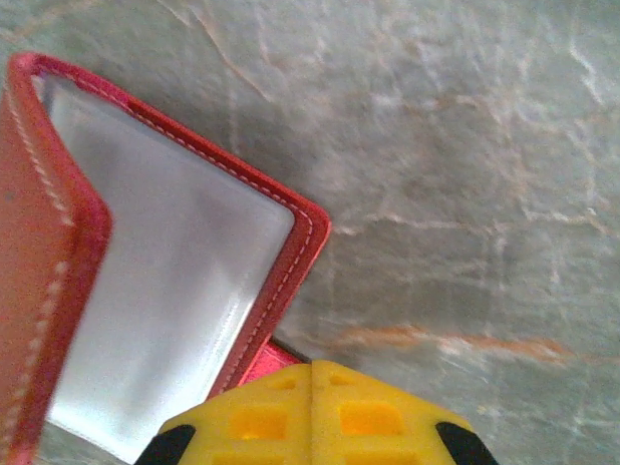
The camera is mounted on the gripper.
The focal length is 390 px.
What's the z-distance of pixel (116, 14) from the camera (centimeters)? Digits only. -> 9.2
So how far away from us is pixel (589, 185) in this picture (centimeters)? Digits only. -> 7.9
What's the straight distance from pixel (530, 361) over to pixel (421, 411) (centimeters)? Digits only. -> 4.2
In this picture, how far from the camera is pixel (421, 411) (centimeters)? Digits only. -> 6.7
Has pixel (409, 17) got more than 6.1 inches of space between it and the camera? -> No
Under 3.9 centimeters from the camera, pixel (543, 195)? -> No
